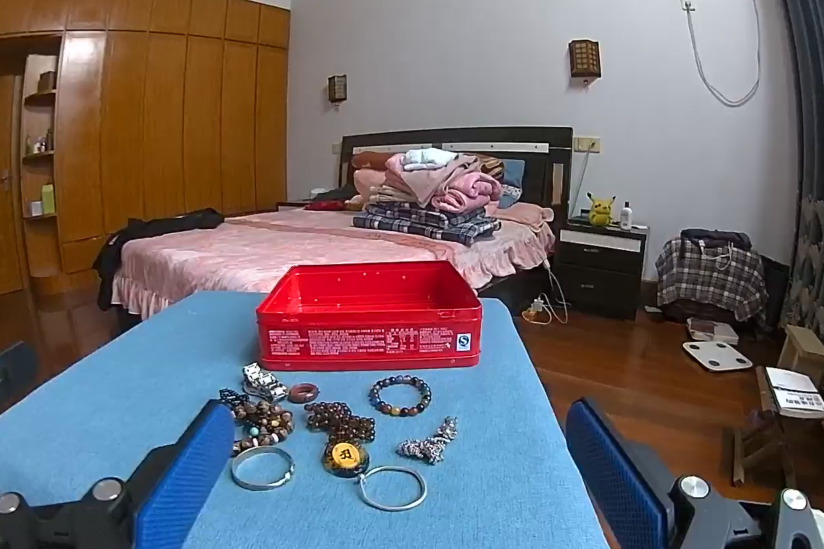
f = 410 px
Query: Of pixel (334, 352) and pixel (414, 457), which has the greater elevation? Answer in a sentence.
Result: It's pixel (334, 352).
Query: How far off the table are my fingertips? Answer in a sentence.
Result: I'd estimate 5.4 inches.
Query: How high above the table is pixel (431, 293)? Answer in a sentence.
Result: Its height is 0.6 inches.
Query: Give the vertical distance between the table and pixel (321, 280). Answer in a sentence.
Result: It's 1.6 inches up.
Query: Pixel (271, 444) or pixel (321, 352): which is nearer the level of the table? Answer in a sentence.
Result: Pixel (271, 444) is lower.
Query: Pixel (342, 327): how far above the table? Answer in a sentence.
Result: Its height is 2.0 inches.
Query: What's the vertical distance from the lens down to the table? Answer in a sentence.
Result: It's 8.2 inches up.
